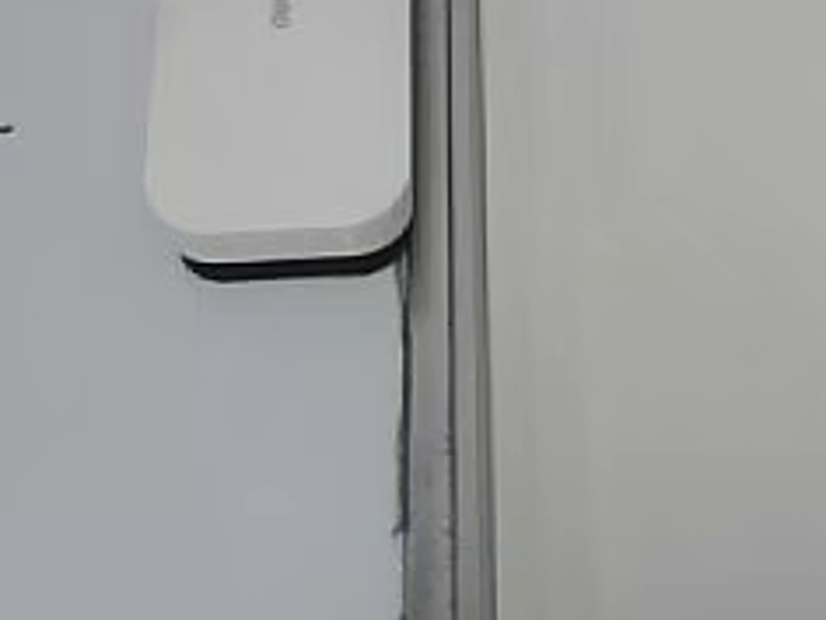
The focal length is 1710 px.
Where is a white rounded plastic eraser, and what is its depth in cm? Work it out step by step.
Location: (278, 162)
Endpoints: (155, 57), (411, 57)
Apparent span = 411 - 155 = 256 px
Real span ≈ 6.3 cm
Distance from the camera = focal length × real span / apparent span = 1710 × 6.3 / 256 = 42.1 cm
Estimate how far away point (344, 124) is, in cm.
41.7
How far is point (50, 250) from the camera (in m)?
0.418
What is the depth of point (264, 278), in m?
0.413
